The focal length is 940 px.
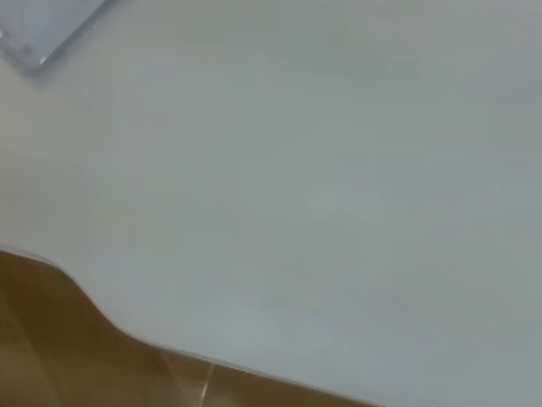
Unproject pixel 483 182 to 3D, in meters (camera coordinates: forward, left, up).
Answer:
(0.446, -0.101, 0.010)

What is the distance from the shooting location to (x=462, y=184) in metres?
0.446

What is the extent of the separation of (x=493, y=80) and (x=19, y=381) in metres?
0.343

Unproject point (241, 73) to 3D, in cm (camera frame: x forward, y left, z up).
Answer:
(46.3, 1.4, 6.3)

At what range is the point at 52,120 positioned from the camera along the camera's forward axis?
46.3cm

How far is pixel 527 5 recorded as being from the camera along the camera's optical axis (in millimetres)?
464

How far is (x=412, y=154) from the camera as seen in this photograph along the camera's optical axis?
17.74 inches

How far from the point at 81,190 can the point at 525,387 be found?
0.227m

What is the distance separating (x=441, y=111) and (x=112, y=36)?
16.5cm

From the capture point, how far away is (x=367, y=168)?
45.0 centimetres

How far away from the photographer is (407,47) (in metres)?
0.462

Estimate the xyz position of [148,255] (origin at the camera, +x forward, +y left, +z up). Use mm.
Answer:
(446, 57, -25)

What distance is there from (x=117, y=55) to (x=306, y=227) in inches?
4.96

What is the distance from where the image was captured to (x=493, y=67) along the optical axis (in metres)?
0.458

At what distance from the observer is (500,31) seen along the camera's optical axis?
1.516 feet

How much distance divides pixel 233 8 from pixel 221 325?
0.156 meters

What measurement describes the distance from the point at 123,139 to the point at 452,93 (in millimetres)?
160

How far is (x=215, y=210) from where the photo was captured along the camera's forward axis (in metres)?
0.449
